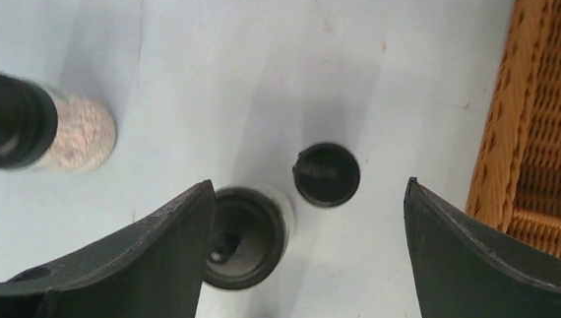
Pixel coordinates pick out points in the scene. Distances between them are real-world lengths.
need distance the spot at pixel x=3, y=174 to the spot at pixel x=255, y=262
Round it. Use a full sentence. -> A straight line from the spot at pixel x=3, y=174 to the spot at pixel x=255, y=262 would be 0.27 meters long.
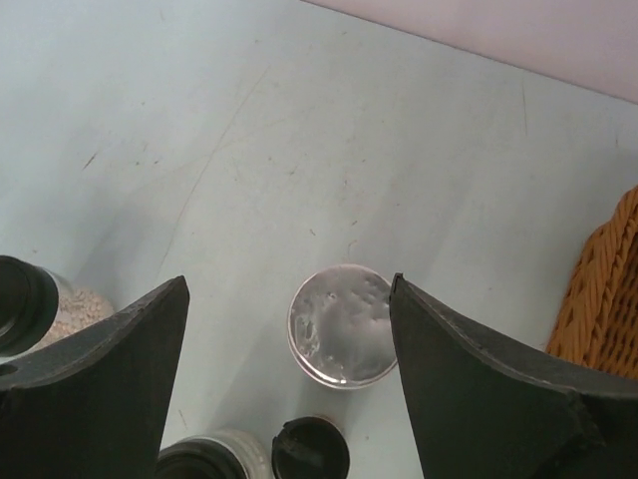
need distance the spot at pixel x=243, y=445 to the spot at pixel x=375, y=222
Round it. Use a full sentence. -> A straight line from the spot at pixel x=243, y=445 to the spot at pixel x=375, y=222 would be 0.21 meters long.
